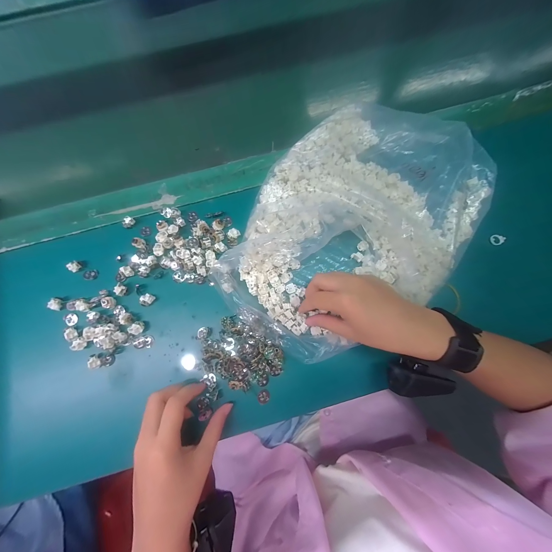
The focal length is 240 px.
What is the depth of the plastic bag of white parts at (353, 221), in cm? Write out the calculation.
Endpoints: (459, 122), (285, 351)
True span ~ 35.9 cm
Apparent span = sqrt((459 - 285)**2 + (351 - 122)**2) = 288 px
Distance from the camera = focal length * true span / apparent span = 240 * 35.9 / 288 = 29.9 cm
